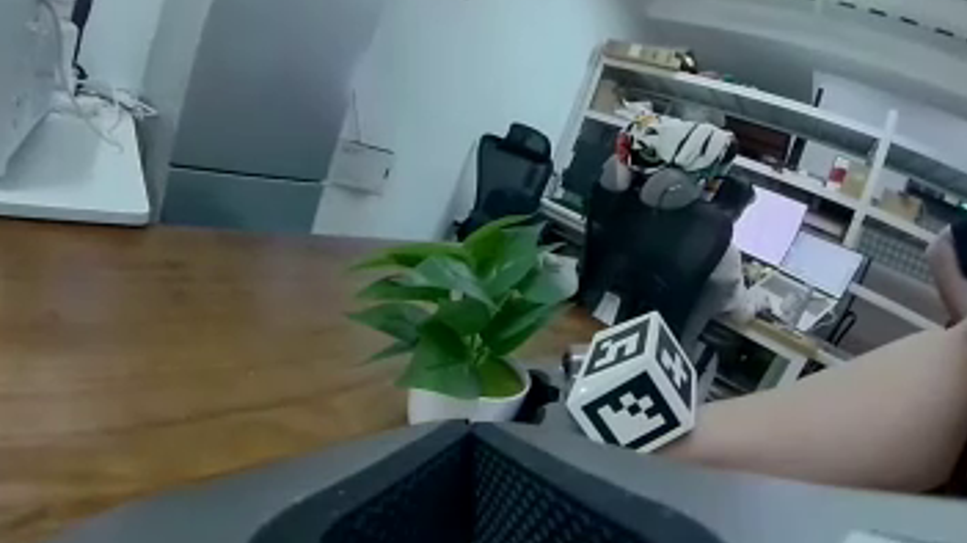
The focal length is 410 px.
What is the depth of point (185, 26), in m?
0.946
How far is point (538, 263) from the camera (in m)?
0.328
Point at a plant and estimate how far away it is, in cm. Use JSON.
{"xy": [455, 307], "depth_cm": 28.2}
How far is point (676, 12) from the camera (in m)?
3.088
